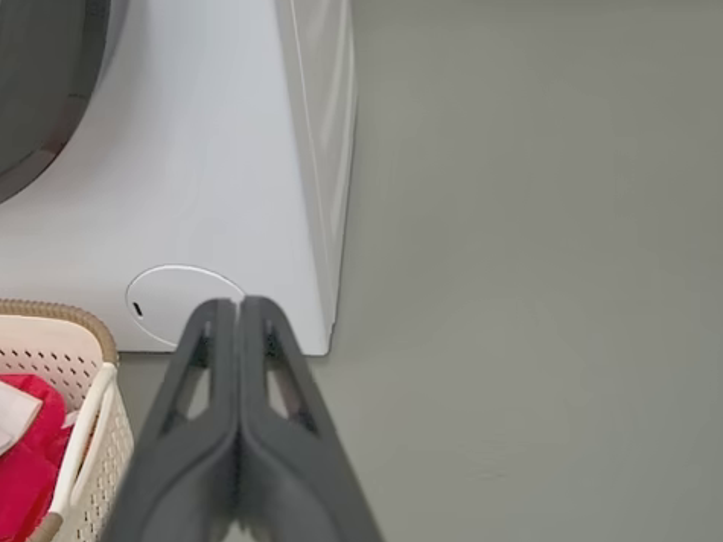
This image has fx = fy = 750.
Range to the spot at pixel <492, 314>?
~27.7 inches
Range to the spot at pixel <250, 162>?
~19.8 inches
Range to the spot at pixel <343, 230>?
~29.4 inches
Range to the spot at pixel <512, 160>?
~34.0 inches
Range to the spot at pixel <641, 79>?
~37.7 inches
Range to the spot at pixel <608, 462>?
~23.3 inches
